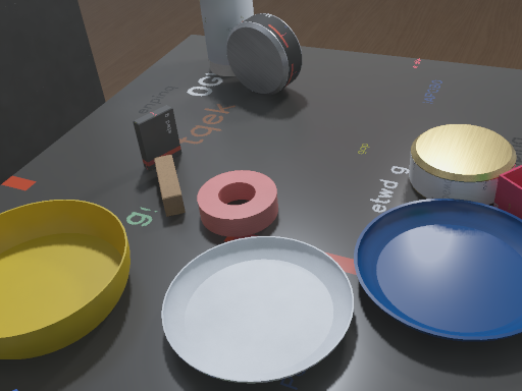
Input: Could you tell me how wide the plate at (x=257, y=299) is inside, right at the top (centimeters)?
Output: 13.1
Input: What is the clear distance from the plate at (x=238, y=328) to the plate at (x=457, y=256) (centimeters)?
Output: 0.6
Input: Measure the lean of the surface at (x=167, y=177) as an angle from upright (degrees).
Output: 90
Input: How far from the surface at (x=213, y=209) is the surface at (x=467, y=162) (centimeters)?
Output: 21.0
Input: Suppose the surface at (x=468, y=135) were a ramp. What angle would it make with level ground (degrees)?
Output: 0
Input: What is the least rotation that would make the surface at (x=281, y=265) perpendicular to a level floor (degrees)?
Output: 88
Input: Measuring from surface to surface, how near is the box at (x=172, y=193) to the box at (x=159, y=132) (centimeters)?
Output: 1.2
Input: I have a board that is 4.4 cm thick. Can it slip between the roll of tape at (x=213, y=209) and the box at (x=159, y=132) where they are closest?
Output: yes
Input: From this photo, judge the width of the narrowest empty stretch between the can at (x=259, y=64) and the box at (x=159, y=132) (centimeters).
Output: 13.1
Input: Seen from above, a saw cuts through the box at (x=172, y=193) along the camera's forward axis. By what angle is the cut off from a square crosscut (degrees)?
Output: 76
